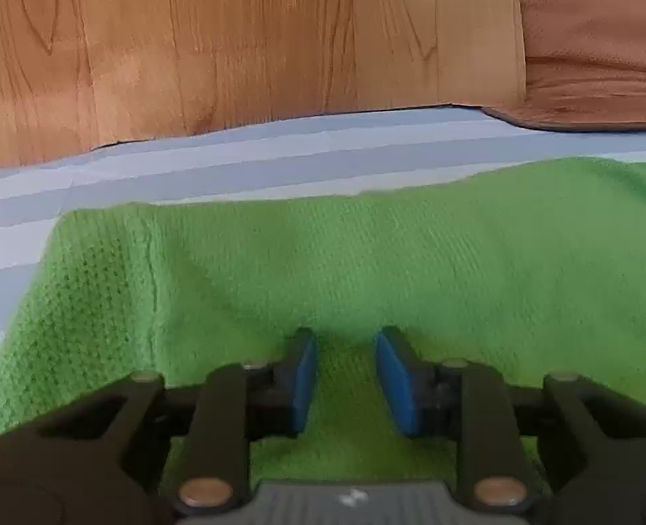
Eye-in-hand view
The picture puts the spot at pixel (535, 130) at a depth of 411 millimeters.
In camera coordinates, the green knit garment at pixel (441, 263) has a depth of 163 millimeters.
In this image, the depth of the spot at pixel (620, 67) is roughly 496 millimeters.
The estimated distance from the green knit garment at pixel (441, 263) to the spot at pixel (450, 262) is 3 millimeters.
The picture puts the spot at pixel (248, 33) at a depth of 424 millimeters.
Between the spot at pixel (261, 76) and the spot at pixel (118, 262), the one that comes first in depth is the spot at pixel (118, 262).
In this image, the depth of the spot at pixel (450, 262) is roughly 164 millimeters.
